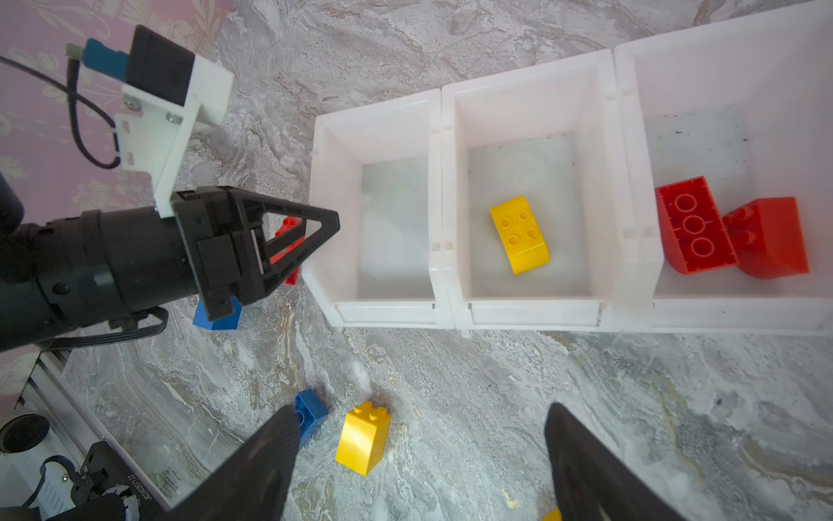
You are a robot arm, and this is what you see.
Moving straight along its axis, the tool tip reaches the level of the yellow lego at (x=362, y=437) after 10 centimeters.
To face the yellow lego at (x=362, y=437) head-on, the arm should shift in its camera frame down.
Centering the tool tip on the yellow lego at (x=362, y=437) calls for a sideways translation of 5 centimeters left.
